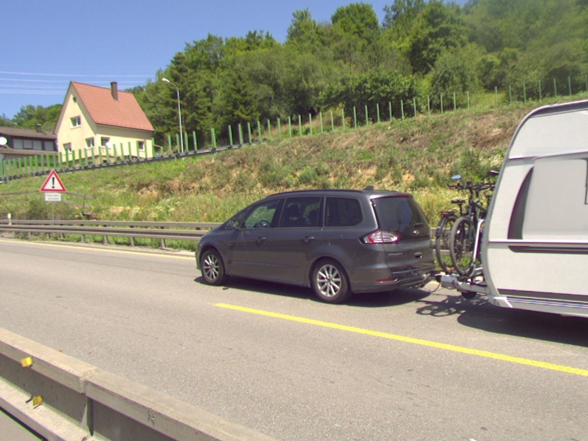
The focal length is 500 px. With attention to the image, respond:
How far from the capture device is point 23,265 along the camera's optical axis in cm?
1431

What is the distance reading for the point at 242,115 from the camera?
54.4 m

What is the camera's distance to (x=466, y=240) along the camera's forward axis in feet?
21.1

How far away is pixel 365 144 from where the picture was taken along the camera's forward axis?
23189 millimetres

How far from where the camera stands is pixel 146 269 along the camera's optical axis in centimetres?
1259

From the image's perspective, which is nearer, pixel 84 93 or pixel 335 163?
pixel 335 163

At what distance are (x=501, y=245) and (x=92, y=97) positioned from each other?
5944cm

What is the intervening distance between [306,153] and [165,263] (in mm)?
12754

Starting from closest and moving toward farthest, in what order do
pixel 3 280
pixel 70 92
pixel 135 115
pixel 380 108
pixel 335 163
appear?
1. pixel 3 280
2. pixel 335 163
3. pixel 380 108
4. pixel 70 92
5. pixel 135 115

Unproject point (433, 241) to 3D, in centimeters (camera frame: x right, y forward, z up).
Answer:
(178, 631, -26)

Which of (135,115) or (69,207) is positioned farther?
(135,115)

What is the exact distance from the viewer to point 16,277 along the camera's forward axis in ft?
37.6

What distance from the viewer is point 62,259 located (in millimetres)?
15619

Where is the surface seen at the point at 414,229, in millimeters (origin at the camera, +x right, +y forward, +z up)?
(1588, 6554, -113)

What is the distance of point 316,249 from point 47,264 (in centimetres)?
982

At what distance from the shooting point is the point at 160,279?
10.5 meters

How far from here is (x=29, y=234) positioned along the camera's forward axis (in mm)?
25042

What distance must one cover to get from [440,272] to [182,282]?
5565 millimetres

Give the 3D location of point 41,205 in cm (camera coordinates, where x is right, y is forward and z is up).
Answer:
(-1402, 2841, 83)

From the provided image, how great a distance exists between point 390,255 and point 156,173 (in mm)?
26601

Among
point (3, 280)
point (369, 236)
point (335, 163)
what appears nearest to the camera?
point (369, 236)

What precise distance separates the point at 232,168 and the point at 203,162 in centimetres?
248

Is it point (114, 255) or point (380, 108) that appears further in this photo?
point (380, 108)
